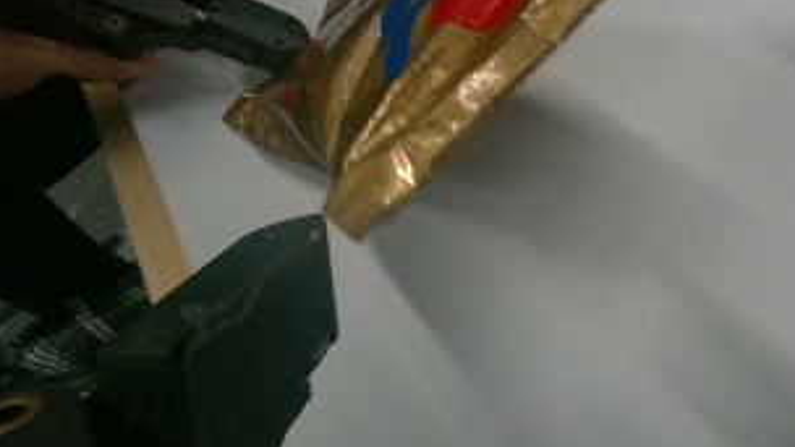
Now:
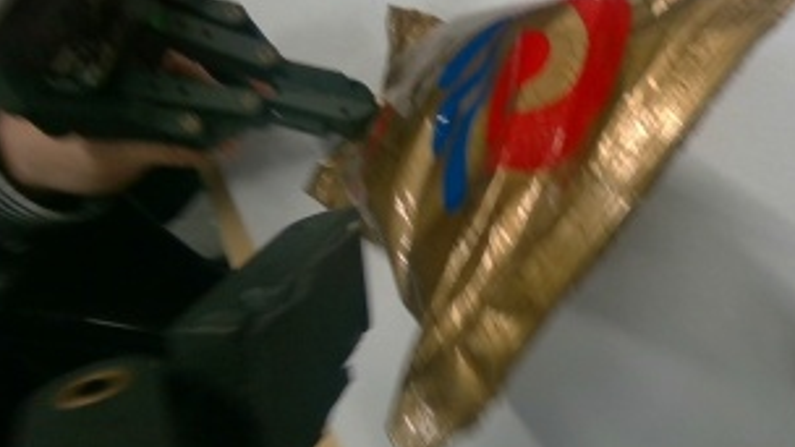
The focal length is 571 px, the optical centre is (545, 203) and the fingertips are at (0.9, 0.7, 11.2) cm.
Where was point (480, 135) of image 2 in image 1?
[424, 20]
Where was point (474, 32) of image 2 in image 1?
out of view
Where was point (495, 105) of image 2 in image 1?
out of view
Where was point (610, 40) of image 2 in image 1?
out of view
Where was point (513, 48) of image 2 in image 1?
out of view
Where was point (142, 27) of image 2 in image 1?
out of view
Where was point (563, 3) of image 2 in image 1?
out of view
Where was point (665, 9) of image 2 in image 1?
out of view
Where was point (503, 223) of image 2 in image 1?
[439, 64]
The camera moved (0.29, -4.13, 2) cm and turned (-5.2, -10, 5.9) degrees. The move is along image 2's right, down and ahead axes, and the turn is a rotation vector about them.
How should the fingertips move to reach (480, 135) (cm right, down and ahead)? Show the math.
Match in image 1: (424, 20)
Lens distortion: small
With the camera's turn undone = (424, 20) rotated by (5.2, 10, -5.9) degrees = (502, -25)
Parallax in y = -25 - 135 = -160 px
Pixels from centre = -25 - 203 = -228 px
Depth = (focal length * move down - pixels from centre * move ahead) / parallax = (571 * (-4.13) - (-228) * 2) / (-160) = (-2358.23 - (-456)) / (-160) = -1902.23 / (-160) = 11.9 cm
Right of the camera = (x - centre x) * depth / focal length = (480 - 545) * 11.9 / 571 = -1.4 cm
Down from the camera = (y - centre y) * depth / focal length = (135 - 203) * 11.9 / 571 = -1.4 cm
From the fingertips = (right, down, depth) - fingertips = (-1.4, -1.4, 11.9) - (0.9, 0.7, 11.2) = (-2.3, -2.1, 0.7) cm
Between the fingers? maybe
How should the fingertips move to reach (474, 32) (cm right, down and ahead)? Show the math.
Match in image 1: out of view, so can't triangulate
Estimated depth ≈ 13.5 cm
Right of the camera = (x - centre x) * depth / focal length = (474 - 545) * 13.5 / 571 = -1.7 cm
Down from the camera = (y - centre y) * depth / focal length = (32 - 203) * 13.5 / 571 = -4.0 cm
From the fingertips = (right, down, depth) - fingertips = (-1.7, -4.0, 13.5) - (0.9, 0.7, 11.2) = (-2.6, -4.7, 2.3) cm
Between the fingers? no
